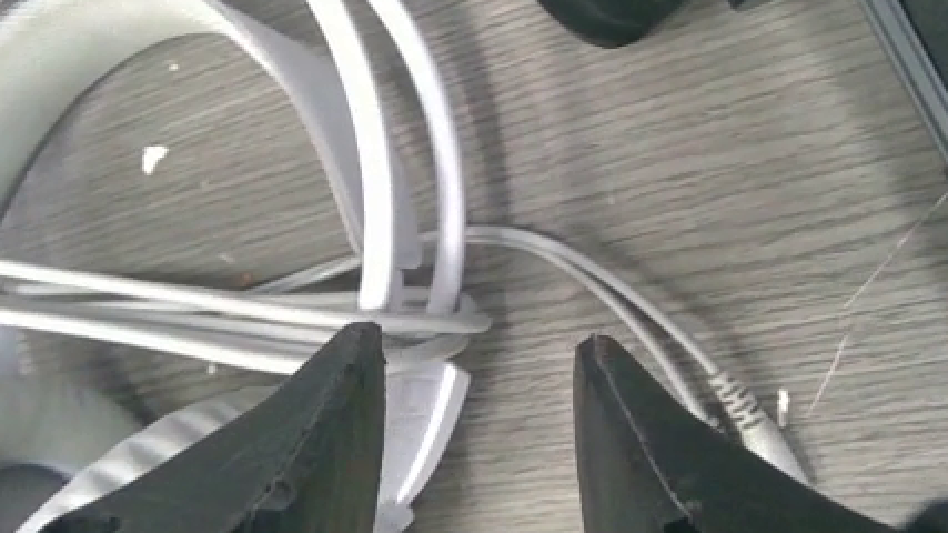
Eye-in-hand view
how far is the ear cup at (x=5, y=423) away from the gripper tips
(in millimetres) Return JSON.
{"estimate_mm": 158}

